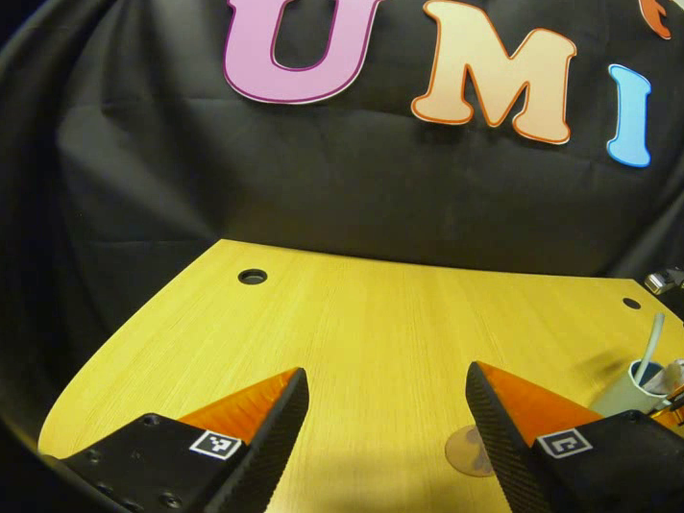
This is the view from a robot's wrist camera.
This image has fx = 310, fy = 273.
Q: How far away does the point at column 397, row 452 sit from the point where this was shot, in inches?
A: 9.9
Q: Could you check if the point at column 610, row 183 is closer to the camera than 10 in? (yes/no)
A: No
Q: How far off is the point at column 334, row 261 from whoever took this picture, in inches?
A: 25.1
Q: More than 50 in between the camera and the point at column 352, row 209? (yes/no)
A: No
